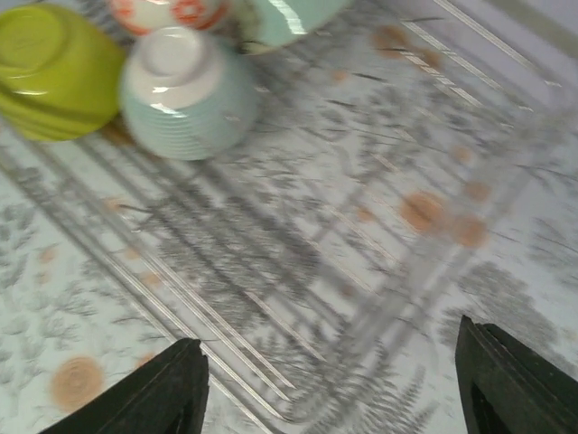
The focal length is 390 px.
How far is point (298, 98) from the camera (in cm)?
36.5
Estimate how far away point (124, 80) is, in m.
0.293
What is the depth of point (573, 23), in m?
0.291
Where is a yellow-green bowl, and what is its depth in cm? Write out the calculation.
Position in the image: (48, 59)
Opposite edges: (8, 116), (93, 25)
Size in the image = √((93 − 8)² + (116 − 25)²) = 125 px
Actual size ≈ 9.5 cm
Depth = focal length × actual size / size in the image = 390 × 9.5 / 125 = 29.6 cm
